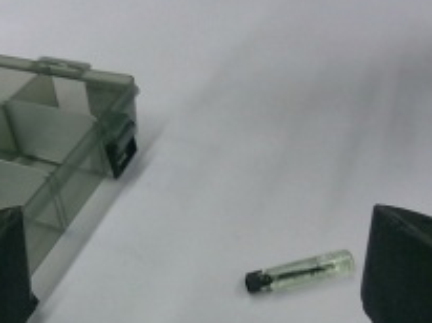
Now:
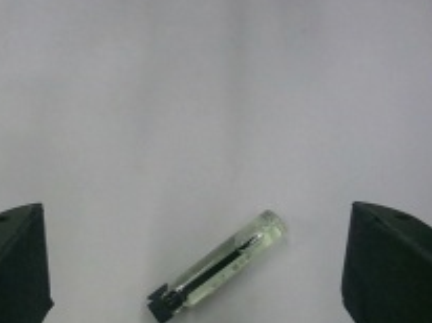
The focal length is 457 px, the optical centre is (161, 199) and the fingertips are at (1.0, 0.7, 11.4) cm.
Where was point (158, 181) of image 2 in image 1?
[273, 215]
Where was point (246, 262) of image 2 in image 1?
[323, 279]
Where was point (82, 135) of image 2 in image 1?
[229, 178]
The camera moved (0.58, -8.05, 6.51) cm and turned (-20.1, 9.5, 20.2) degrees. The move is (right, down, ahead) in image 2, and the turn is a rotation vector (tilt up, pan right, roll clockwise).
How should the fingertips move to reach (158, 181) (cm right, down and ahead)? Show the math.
In image 1: (273, 215)
Lens distortion: small
Corrected for the turn = (273, 215) rotated by (20.1, -9.5, -20.2) degrees = (170, 26)
Disparity in y = 26 − 181 = -155 px
Pixels from centre = 26 − 199 = -173 px
Depth = (focal length × move down − pixels from centre × move ahead) ÷ disparity = (457 × (-8.05) − (-173) × 6.51) ÷ (-155) = (-3678.85 − (-1126.23)) ÷ (-155) = -2552.62 ÷ (-155) = 16.5 cm
Right of the camera = (x − centre x) × depth ÷ focal length = (158 − 161) × 16.5 ÷ 457 = -0.1 cm
Down from the camera = (y − centre y) × depth ÷ focal length = (181 − 199) × 16.5 ÷ 457 = -0.6 cm
Offset = (right, down, depth) − fingertips = (-0.1, -0.6, 16.5) − (1.0, 0.7, 11.4) = (-1.1, -1.3, 5.1) cm
If I closed now, would that point be between the fingertips? no
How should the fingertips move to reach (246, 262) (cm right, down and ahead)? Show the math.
In image 1: (323, 279)
Lens distortion: small
Corrected for the turn = (323, 279) rotated by (20.1, -9.5, -20.2) degrees = (234, 73)
Disparity in y = 73 − 262 = -189 px
Pixels from centre = 73 − 199 = -126 px
Depth = (focal length × move down − pixels from centre × move ahead) ÷ disparity = (457 × (-8.05) − (-126) × 6.51) ÷ (-189) = (-3678.85 − (-820.26)) ÷ (-189) = -2858.59 ÷ (-189) = 15.1 cm
Right of the camera = (x − centre x) × depth ÷ focal length = (246 − 161) × 15.1 ÷ 457 = 2.8 cm
Down from the camera = (y − centre y) × depth ÷ focal length = (262 − 199) × 15.1 ÷ 457 = 2.1 cm
Offset = (right, down, depth) − fingertips = (2.8, 2.1, 15.1) − (1.0, 0.7, 11.4) = (1.8, 1.4, 3.7) cm
If I closed now, would that point be between the fingertips? no
